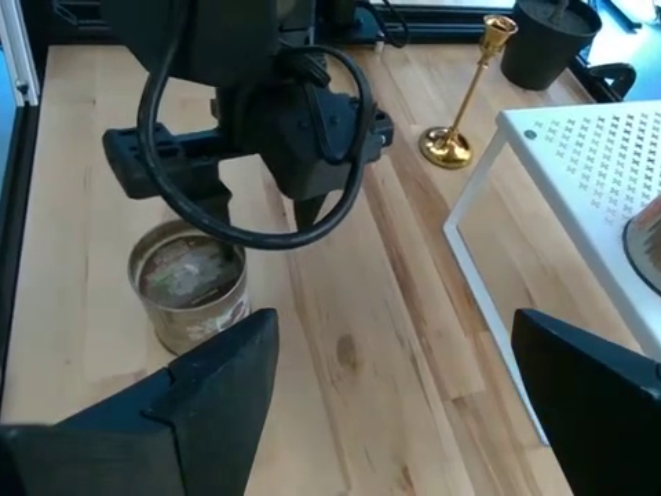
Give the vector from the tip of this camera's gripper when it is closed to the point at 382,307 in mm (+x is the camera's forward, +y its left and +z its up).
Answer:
(299, -29, -36)

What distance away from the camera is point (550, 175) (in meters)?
0.30

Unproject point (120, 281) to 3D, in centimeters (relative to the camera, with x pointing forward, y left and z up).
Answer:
(39.2, 17.8, -2.9)

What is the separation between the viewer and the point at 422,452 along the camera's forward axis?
340 mm

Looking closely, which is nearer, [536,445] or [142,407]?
[142,407]

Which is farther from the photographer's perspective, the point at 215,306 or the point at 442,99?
the point at 442,99

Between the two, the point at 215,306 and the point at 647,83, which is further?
the point at 647,83

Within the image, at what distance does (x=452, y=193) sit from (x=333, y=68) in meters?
0.25

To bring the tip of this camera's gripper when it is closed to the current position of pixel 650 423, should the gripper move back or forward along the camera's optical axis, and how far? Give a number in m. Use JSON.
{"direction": "back", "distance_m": 0.048}

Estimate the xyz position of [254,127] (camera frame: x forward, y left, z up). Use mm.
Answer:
(251, 42, 67)

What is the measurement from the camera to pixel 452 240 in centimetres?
45.7

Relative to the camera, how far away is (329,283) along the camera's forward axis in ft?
1.36

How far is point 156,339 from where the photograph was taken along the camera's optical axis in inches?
14.44

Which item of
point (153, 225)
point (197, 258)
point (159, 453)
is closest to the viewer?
point (159, 453)

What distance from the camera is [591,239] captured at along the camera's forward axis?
0.28 m

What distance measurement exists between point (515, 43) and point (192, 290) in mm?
545

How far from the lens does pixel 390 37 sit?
0.64 meters

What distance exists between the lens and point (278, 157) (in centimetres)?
23.8

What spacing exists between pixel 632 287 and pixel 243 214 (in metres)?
0.34

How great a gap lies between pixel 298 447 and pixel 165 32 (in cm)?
28.3

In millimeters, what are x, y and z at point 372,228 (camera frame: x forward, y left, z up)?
(457, -44, 20)

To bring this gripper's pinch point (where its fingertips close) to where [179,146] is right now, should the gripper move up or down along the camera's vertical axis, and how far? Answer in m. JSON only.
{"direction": "up", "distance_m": 0.074}

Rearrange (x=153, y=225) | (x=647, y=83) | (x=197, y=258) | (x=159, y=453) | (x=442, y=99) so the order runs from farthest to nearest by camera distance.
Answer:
1. (x=647, y=83)
2. (x=442, y=99)
3. (x=153, y=225)
4. (x=197, y=258)
5. (x=159, y=453)

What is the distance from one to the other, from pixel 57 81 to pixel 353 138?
44.4 centimetres

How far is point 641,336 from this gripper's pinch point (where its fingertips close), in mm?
219

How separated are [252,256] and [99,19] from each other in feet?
1.27

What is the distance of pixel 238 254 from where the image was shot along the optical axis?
1.080ft
